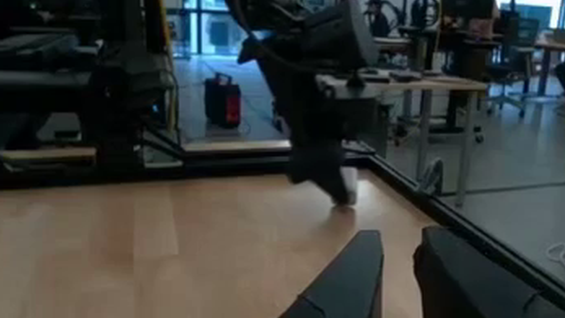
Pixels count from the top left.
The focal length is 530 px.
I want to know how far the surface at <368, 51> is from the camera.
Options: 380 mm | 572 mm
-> 572 mm
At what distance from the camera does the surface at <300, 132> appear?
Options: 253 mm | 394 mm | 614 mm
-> 614 mm
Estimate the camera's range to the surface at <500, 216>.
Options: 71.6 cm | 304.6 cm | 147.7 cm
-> 304.6 cm
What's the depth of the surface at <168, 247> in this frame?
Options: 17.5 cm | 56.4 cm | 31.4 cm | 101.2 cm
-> 56.4 cm
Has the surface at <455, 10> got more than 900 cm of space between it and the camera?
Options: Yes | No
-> No
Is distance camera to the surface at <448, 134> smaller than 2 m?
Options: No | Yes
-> No
